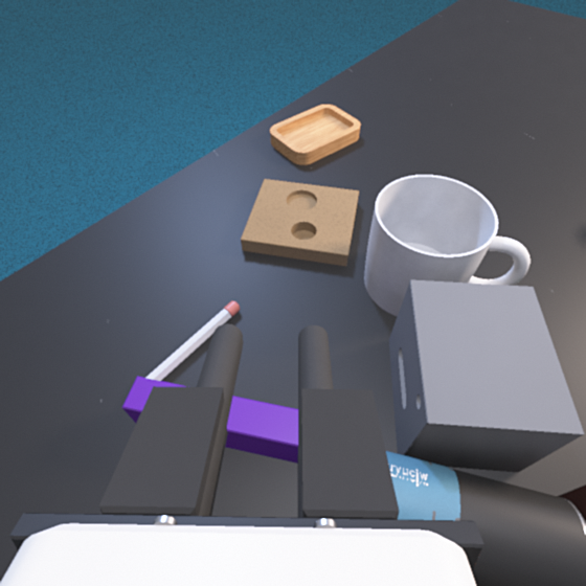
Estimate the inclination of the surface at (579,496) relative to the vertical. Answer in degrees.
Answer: 0°
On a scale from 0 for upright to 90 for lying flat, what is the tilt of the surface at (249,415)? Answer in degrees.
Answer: 90°
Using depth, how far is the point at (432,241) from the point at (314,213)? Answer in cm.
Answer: 10.7 cm
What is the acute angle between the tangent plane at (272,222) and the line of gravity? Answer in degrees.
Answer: 90°
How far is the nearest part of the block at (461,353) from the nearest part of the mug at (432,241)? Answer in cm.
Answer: 1.7 cm
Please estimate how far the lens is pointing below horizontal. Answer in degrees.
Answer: 53°
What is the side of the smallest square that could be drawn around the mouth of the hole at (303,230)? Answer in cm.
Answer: 2.3 cm
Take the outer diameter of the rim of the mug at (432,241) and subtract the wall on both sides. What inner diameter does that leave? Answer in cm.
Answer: 8.0 cm
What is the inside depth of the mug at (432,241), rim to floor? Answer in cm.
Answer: 6.9 cm
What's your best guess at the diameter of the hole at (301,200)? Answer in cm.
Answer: 2.9 cm
